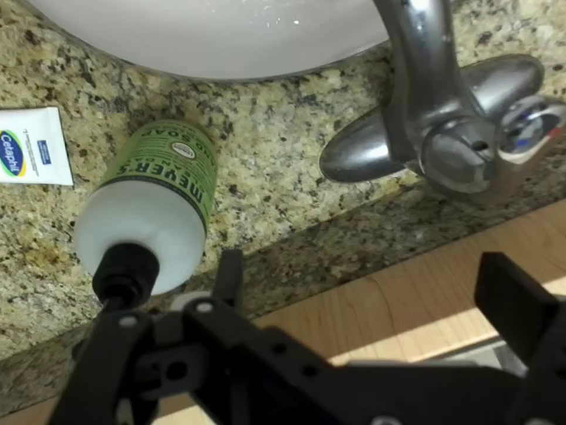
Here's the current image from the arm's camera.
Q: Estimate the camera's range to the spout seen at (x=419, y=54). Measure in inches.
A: 8.5 inches
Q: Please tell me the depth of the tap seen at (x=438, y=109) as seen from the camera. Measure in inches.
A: 9.3 inches
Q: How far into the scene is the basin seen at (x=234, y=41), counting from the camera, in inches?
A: 11.2 inches
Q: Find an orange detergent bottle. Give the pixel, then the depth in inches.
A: orange detergent bottle not found
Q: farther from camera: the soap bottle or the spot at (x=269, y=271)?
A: the spot at (x=269, y=271)
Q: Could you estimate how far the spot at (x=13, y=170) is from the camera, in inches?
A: 11.8 inches
